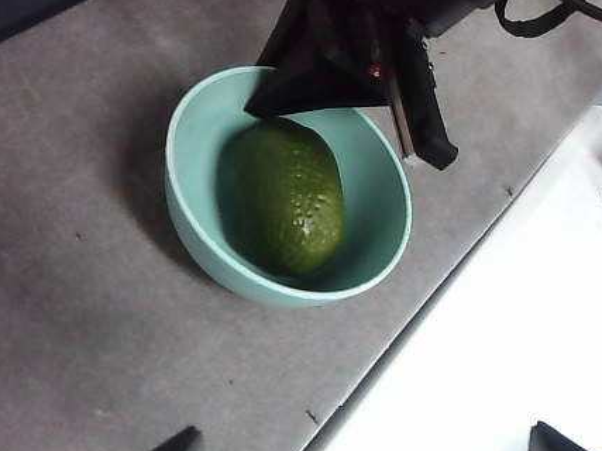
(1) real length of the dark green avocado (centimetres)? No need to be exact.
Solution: About 8 cm.
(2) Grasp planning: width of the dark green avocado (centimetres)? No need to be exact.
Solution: About 5 cm.
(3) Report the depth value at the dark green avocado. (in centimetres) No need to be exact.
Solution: About 29 cm.
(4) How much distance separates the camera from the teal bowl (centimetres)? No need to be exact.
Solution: About 27 cm.
